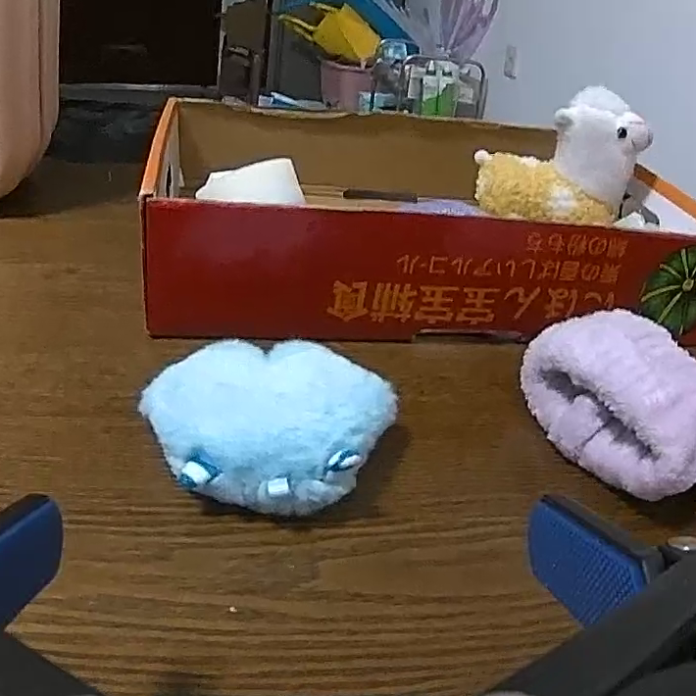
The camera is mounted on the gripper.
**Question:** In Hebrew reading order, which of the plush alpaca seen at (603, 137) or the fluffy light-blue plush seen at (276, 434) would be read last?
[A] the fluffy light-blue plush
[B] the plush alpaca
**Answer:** [A] the fluffy light-blue plush

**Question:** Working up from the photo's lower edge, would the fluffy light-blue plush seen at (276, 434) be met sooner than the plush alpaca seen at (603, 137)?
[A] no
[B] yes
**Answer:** [B] yes

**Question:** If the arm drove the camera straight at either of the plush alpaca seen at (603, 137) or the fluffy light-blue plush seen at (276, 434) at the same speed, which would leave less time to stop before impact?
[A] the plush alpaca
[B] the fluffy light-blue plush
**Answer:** [B] the fluffy light-blue plush

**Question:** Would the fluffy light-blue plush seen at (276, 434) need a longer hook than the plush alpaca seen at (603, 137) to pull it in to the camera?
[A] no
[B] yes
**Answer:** [A] no

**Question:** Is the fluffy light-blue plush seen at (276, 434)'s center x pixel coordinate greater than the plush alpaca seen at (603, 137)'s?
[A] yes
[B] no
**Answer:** [B] no

